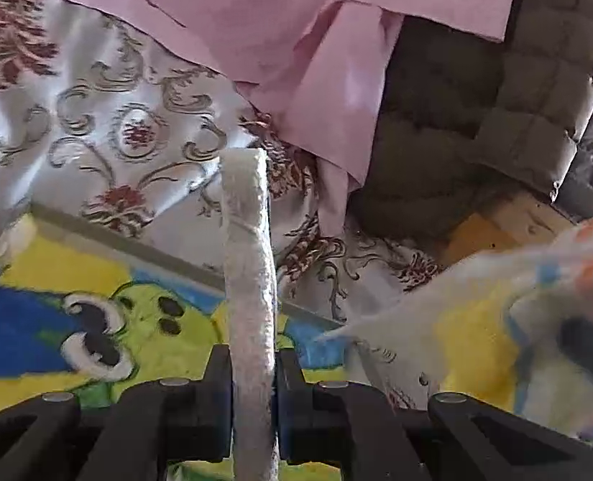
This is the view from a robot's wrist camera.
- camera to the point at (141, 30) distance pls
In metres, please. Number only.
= 0.612
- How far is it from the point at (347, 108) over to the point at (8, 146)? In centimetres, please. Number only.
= 44.5
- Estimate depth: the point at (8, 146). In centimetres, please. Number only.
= 43.4
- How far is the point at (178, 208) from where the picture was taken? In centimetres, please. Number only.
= 52.4
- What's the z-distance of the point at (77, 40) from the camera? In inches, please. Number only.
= 21.2
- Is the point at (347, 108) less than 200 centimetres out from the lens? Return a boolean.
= True
